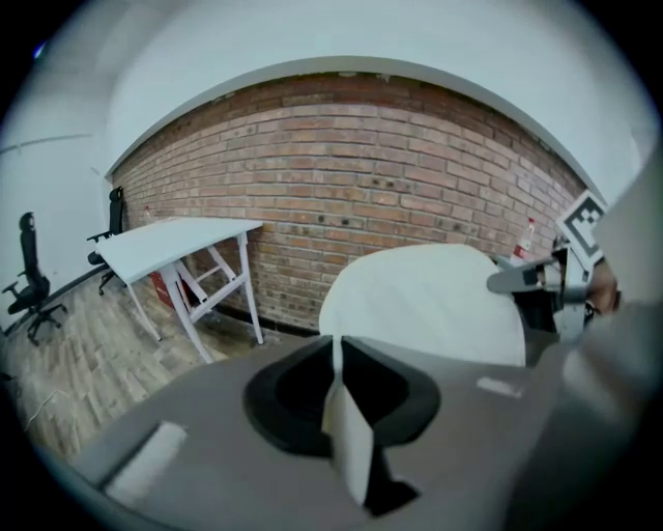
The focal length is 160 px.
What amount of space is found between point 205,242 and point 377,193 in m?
0.65

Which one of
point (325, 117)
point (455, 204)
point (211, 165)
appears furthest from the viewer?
point (211, 165)

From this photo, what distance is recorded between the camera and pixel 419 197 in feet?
1.89

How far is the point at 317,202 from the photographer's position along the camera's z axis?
65.7 cm

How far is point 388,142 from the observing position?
513mm

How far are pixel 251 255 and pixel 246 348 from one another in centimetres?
61.1

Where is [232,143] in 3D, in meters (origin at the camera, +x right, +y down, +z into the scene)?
(-0.506, -0.594, 0.597)

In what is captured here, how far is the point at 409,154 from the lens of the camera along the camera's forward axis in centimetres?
51.5

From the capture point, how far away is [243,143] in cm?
59.3

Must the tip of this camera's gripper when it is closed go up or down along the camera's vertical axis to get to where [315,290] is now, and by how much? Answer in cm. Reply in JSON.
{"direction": "down", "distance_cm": 10.7}

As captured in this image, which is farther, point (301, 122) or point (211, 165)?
point (211, 165)

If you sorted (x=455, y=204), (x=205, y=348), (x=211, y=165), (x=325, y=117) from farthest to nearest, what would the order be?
(x=211, y=165)
(x=455, y=204)
(x=325, y=117)
(x=205, y=348)

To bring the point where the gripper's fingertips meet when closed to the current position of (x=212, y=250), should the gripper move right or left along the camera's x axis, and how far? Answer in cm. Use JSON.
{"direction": "left", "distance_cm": 52.6}

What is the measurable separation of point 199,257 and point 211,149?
0.72m

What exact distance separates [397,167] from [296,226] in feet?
1.66

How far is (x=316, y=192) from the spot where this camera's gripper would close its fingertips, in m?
0.64

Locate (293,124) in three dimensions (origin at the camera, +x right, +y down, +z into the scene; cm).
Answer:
(-16.9, -58.7, 53.6)

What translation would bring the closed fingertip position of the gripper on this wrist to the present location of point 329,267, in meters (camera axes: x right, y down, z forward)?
(-0.023, -0.026, 0.655)

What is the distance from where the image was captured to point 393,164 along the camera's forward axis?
54.5cm

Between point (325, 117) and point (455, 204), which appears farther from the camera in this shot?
point (455, 204)

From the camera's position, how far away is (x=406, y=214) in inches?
24.05

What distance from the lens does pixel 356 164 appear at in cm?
57.0

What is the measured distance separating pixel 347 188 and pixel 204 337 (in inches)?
51.49

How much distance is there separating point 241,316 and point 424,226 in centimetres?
128.5

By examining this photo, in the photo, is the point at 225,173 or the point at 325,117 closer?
the point at 325,117

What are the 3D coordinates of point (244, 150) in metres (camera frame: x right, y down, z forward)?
(-0.426, -0.536, 0.607)

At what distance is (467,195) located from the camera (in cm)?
52.6
